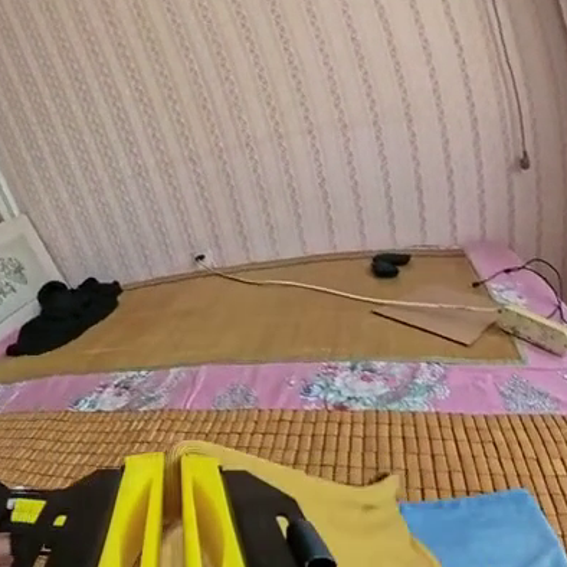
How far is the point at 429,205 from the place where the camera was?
1783mm

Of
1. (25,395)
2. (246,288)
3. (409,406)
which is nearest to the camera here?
(409,406)

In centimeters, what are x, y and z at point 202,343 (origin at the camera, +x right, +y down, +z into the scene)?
(-25.0, 18.0, 124.0)

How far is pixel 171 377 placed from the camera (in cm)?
107.0

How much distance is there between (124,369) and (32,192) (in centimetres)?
142.5

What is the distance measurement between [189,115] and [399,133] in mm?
866

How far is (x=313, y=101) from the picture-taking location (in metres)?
1.717

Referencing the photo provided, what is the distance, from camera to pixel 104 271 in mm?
2111

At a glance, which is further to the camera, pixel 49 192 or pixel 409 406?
pixel 49 192

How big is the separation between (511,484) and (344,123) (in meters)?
1.497

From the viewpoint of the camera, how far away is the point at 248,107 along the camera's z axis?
1.752m

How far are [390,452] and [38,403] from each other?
1.028m

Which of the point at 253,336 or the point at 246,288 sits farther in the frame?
the point at 246,288

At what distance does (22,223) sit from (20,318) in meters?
0.570

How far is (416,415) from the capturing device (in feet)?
2.599

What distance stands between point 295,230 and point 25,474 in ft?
4.924

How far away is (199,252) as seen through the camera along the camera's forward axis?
2018 mm

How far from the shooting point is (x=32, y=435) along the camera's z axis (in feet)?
2.931

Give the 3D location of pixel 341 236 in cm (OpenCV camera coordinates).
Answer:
(26.0, -21.4, 189.4)

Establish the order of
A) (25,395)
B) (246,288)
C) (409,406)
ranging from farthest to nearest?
1. (246,288)
2. (25,395)
3. (409,406)

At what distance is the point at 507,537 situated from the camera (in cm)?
46.7

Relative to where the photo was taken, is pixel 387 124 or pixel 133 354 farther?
pixel 387 124

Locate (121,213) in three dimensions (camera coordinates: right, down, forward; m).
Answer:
(-0.779, -0.390, 1.994)
